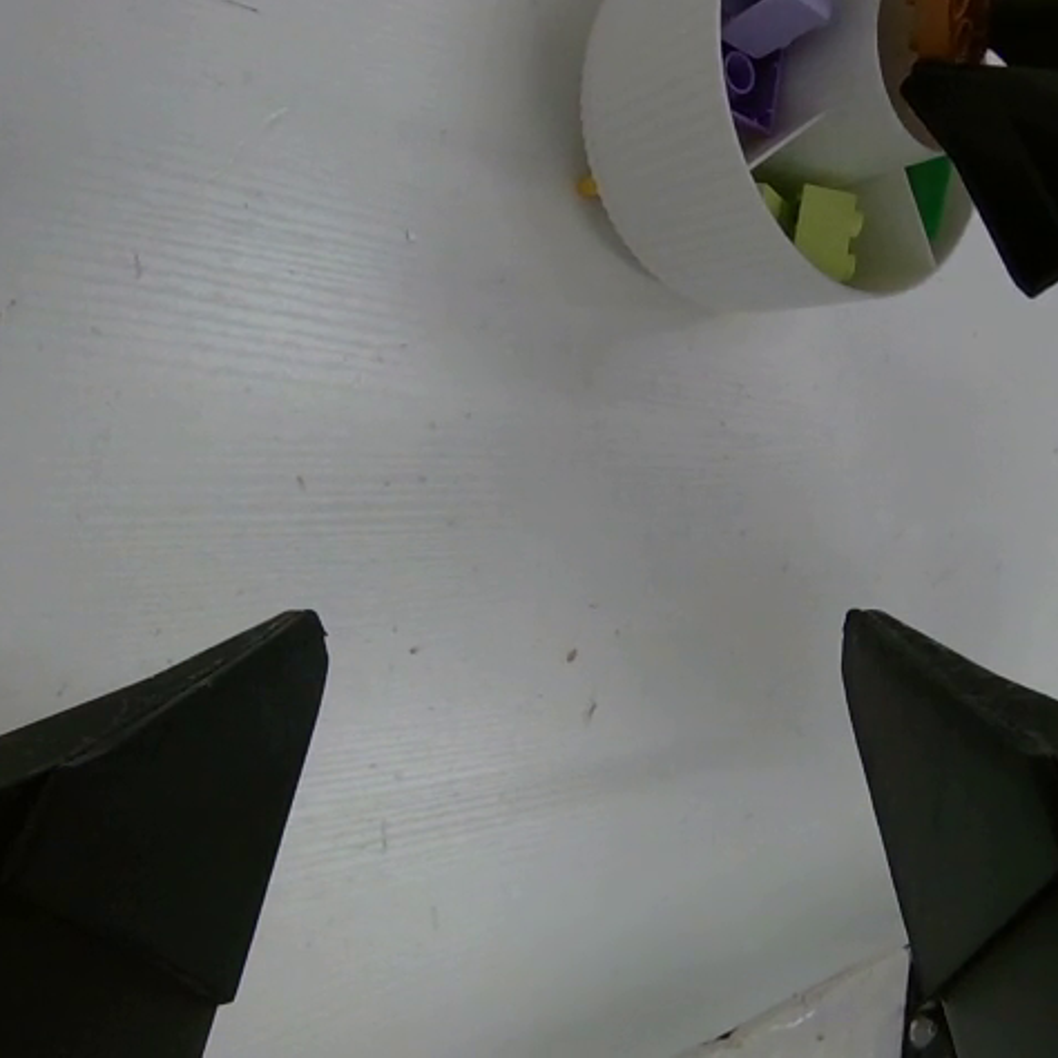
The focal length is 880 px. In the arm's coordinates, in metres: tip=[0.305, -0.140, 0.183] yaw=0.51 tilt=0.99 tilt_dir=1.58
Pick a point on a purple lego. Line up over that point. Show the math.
Purple lego: pixel (751, 81)
Going straight down, the gripper lands at: (285, 559)
Gap right in the picture ≈ 0.127 m
Gap up in the picture ≈ 0.153 m
Picture right, in the arm's axes = (cos(yaw), sin(yaw)) = (cos(0.51), sin(0.51)) = (0.873, 0.488)
Picture up, in the arm's axes = (-sin(yaw), cos(yaw)) = (-0.488, 0.873)
Move = gap right × picture right + gap up × picture up = 0.127 × (0.873, 0.488) + 0.153 × (-0.488, 0.873) = (0.036, 0.196) m
New position = tip + move = (0.305, -0.140) + (0.036, 0.196) = (0.341, 0.056) m
Length of the move = √(0.036² + 0.196²) = 0.199 m
Lined up already (within 0.02 m)? 0.199 ≥ 0.02, so no
